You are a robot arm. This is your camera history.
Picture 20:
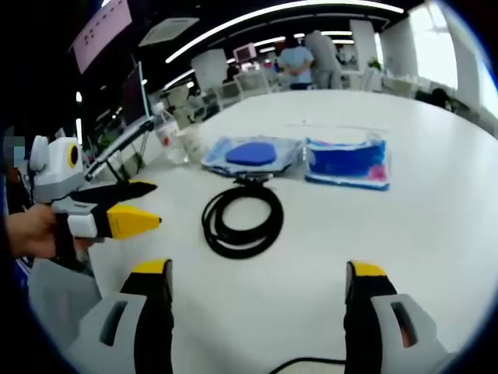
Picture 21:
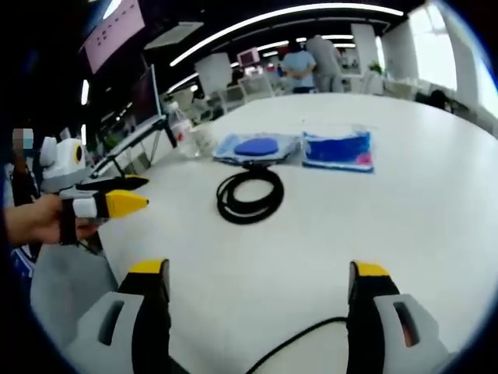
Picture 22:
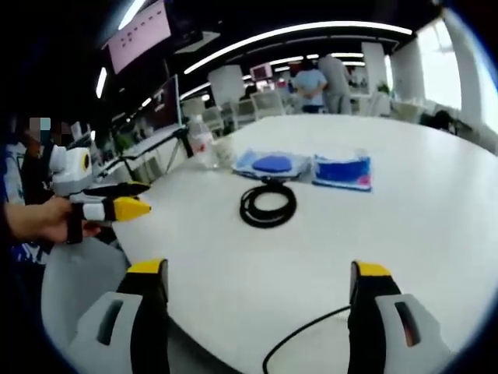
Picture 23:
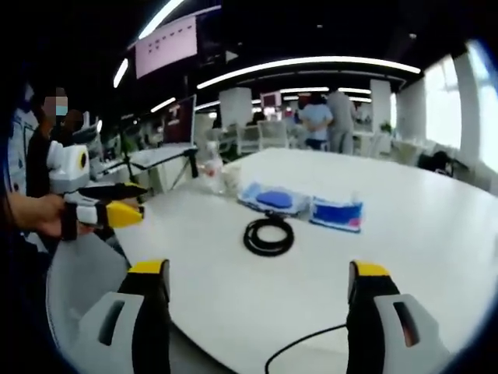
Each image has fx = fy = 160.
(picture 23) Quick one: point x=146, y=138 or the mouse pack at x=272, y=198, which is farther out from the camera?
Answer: Point x=146, y=138
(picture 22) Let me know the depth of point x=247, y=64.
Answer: Around 4.390 m
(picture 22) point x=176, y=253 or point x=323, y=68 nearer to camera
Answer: Point x=176, y=253
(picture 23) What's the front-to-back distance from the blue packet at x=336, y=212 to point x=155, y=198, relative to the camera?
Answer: Around 0.215 m
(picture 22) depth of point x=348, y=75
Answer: Around 1.826 m
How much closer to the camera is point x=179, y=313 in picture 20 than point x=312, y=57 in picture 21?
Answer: 1.644 m
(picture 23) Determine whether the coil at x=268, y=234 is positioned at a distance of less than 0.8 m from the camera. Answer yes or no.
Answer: Yes
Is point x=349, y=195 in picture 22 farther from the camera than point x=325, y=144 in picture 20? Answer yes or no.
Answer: Yes
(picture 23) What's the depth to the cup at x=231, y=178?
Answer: Around 0.516 m
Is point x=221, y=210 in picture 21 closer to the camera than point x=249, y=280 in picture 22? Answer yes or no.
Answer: No
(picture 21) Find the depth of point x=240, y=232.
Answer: Around 0.211 m
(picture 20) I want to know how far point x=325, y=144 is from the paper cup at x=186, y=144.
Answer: Around 0.297 m
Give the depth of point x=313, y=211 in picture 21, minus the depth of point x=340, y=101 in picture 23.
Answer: -1.900 m
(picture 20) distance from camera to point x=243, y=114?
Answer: Around 0.641 m
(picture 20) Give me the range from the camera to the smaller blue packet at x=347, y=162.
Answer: Around 0.214 m
